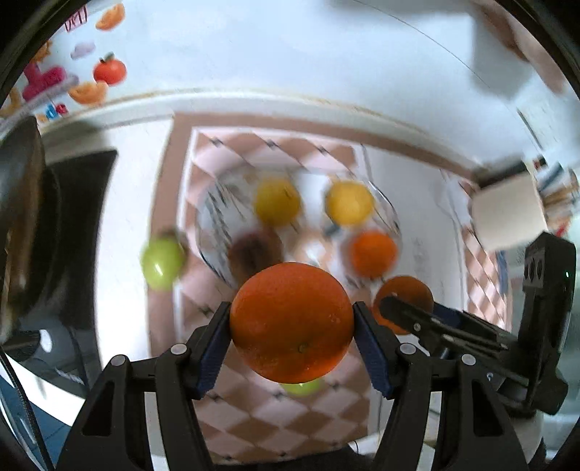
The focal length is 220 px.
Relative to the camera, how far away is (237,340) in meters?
0.094

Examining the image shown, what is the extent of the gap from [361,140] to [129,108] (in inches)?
16.37

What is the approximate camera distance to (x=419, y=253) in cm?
35.3

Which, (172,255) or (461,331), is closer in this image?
(461,331)

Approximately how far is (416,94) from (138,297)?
0.524 metres

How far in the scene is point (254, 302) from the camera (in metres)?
0.095

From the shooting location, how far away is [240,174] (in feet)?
0.890

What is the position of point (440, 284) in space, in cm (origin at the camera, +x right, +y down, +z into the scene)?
(28.9, 7.4, 35.7)

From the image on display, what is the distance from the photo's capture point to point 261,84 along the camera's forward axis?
26.9 centimetres

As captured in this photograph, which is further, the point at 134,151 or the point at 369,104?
the point at 369,104

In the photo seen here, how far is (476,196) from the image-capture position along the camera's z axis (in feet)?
1.334

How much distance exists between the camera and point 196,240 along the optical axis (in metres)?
0.267

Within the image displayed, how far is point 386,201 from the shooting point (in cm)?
31.6

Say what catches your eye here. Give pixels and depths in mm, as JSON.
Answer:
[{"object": "bright orange", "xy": [292, 322], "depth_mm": 89}]

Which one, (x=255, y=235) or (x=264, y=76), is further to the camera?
(x=264, y=76)

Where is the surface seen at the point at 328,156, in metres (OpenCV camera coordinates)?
(0.060, -0.147, 0.340)

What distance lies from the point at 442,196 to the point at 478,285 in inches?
9.51

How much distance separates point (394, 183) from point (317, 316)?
35.7 cm
